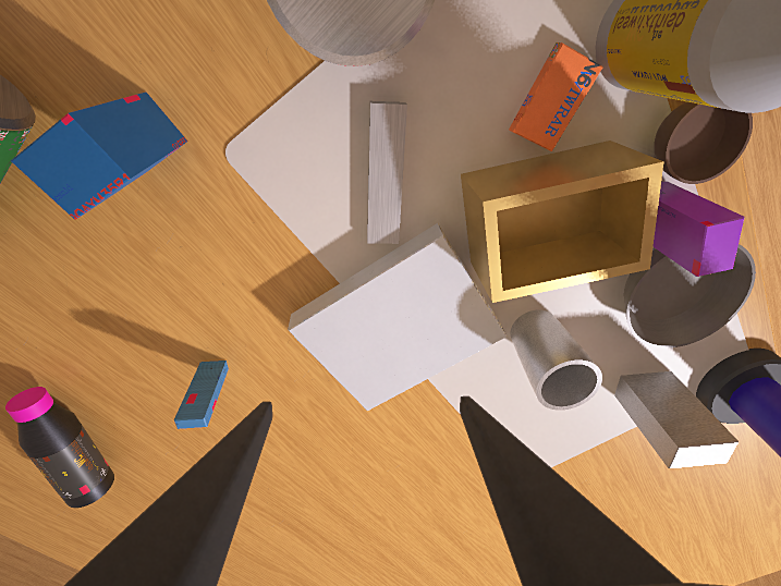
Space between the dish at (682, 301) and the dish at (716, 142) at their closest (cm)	4.8
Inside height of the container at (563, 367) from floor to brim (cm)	7.1
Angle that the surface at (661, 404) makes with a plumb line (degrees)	0
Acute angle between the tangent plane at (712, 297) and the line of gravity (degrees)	26
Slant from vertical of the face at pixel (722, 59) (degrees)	33
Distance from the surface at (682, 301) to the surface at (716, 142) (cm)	14.6
